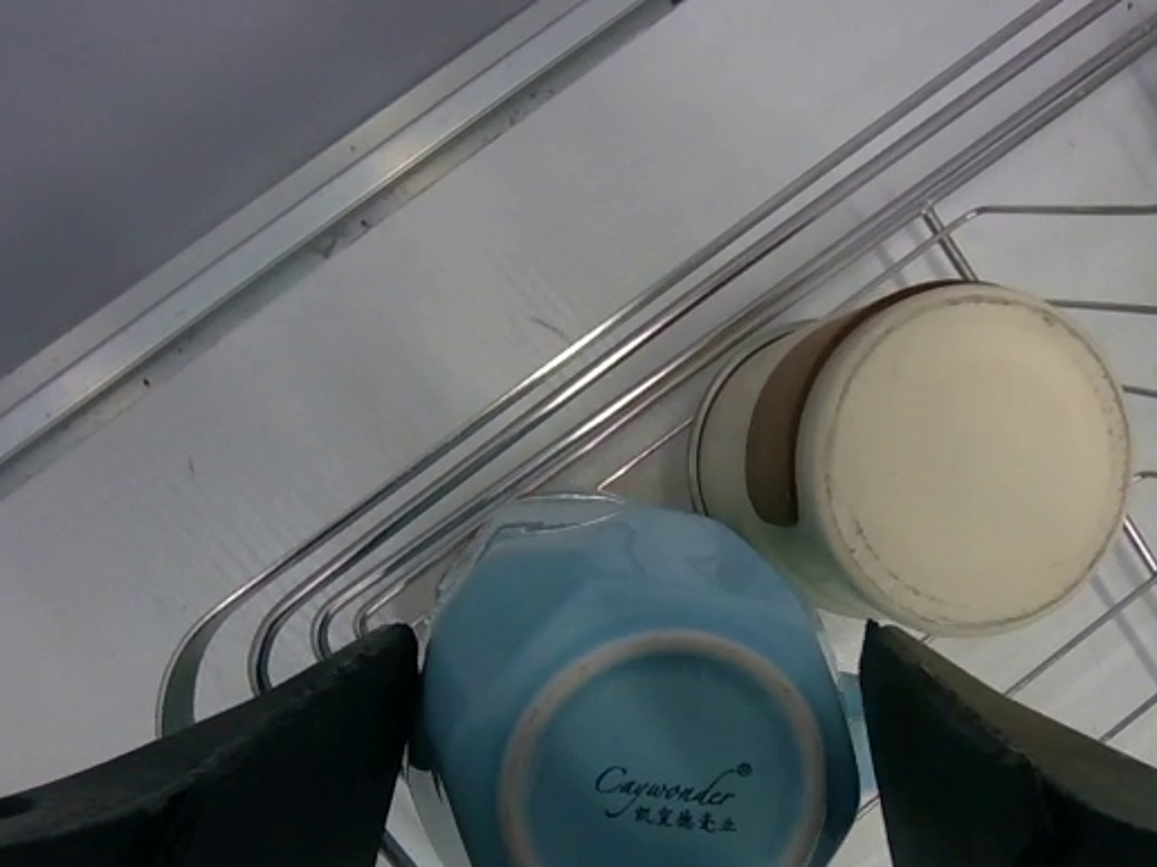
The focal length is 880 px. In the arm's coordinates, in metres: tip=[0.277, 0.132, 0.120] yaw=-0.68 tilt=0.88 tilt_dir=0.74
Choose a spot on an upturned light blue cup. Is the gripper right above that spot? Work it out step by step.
Upturned light blue cup: at (645, 776)
Going straight down, the gripper lands at: (630, 690)
Offset right in the picture: about -0.002 m
Offset up in the picture: about -0.009 m
Picture right, in the arm's axes = (cos(yaw), sin(yaw)) = (cos(-0.68), sin(-0.68)) = (0.778, -0.629)
Picture up, in the arm's axes = (-sin(yaw), cos(yaw)) = (0.629, 0.778)
Move = offset right * picture right + offset up * picture up = -0.002 * (0.778, -0.629) + (-0.009) * (0.629, 0.778) = (-0.007, -0.006) m
Target = tip + move = (0.277, 0.132) + (-0.007, -0.006) = (0.270, 0.126) m
Length of the move = sqrt((-0.007)^2 + (-0.006)^2) = 0.009 m
Lined up (within 0.02 m)? 0.009 < 0.02, so yes
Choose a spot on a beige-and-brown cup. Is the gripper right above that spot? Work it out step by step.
Beige-and-brown cup: at (960, 459)
Going straight down, the gripper lands at: (630, 690)
Offset right in the picture: about 0.057 m
Offset up in the picture: about 0.039 m
Picture right, in the arm's axes = (cos(yaw), sin(yaw)) = (cos(-0.68), sin(-0.68)) = (0.778, -0.629)
Picture up, in the arm's axes = (-sin(yaw), cos(yaw)) = (0.629, 0.778)
Move = offset right * picture right + offset up * picture up = 0.057 * (0.778, -0.629) + 0.039 * (0.629, 0.778) = (0.069, -0.006) m
Target = tip + move = (0.277, 0.132) + (0.069, -0.006) = (0.346, 0.126) m
Length of the move = sqrt(0.069^2 + (-0.006)^2) = 0.069 m
Lined up (within 0.02 m)? 0.069 >= 0.02, so no
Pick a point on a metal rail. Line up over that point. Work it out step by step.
Metal rail: at (281, 216)
Going straight down, the gripper lands at: (630, 690)
Offset right in the picture: about -0.084 m
Offset up in the picture: about 0.118 m
Picture right, in the arm's axes = (cos(yaw), sin(yaw)) = (cos(-0.68), sin(-0.68)) = (0.778, -0.629)
Picture up, in the arm's axes = (-sin(yaw), cos(yaw)) = (0.629, 0.778)
Move = offset right * picture right + offset up * picture up = -0.084 * (0.778, -0.629) + 0.118 * (0.629, 0.778) = (0.009, 0.145) m
Target = tip + move = (0.277, 0.132) + (0.009, 0.145) = (0.286, 0.277) m
Length of the move = sqrt(0.009^2 + 0.145^2) = 0.145 m
Lined up before moving (within 0.02 m)? 0.145 >= 0.02, so no
